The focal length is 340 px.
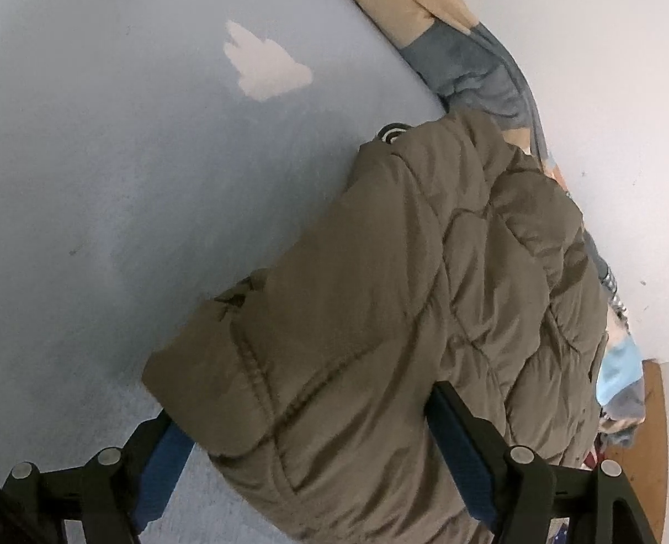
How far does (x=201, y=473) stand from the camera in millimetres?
109

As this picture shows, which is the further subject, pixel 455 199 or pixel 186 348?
pixel 455 199

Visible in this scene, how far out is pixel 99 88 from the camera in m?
0.110

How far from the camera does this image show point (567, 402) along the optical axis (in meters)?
0.176

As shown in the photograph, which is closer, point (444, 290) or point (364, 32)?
point (444, 290)

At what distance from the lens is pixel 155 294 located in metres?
0.116

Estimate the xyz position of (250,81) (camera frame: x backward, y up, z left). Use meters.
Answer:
(-0.179, 0.117, 0.049)

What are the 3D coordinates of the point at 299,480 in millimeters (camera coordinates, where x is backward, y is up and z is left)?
(-82, -58, 9)

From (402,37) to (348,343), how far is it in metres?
0.426

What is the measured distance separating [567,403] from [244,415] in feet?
0.691

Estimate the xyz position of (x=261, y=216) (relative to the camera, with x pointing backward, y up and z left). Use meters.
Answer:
(-0.162, 0.028, 0.035)

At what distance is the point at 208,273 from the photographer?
0.441ft

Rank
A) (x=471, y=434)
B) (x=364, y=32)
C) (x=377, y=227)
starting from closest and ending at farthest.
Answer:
(x=471, y=434), (x=377, y=227), (x=364, y=32)

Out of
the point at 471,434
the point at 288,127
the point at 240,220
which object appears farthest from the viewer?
the point at 288,127

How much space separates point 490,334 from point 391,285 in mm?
69

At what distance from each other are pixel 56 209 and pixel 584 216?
112.8cm

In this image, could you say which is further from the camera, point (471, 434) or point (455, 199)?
point (455, 199)

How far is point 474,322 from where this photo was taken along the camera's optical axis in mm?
142

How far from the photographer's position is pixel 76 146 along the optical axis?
0.100 metres

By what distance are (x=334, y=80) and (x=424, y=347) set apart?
0.231m

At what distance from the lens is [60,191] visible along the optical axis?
9.4 cm

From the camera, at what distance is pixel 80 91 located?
10.2 cm

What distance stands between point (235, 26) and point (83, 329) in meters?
0.210
